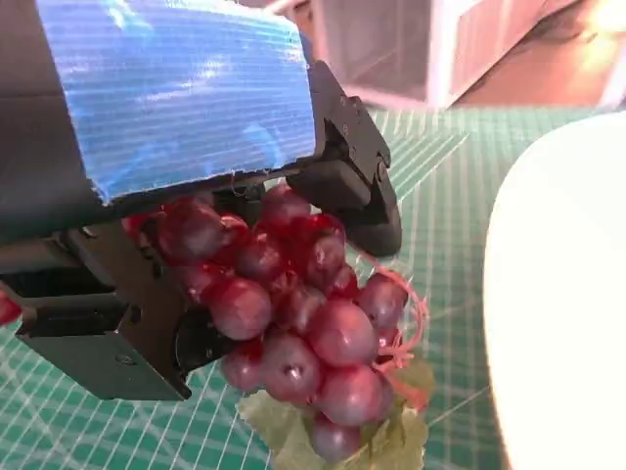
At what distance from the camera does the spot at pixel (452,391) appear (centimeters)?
roughly 15.8 cm
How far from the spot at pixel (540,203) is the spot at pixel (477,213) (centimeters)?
roughly 6.5 cm
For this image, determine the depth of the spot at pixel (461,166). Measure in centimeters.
roughly 26.2 cm
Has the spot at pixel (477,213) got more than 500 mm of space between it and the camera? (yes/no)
no
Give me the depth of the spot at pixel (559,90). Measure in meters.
roughly 1.714 m
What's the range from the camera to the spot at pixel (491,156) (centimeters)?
roughly 26.6 cm
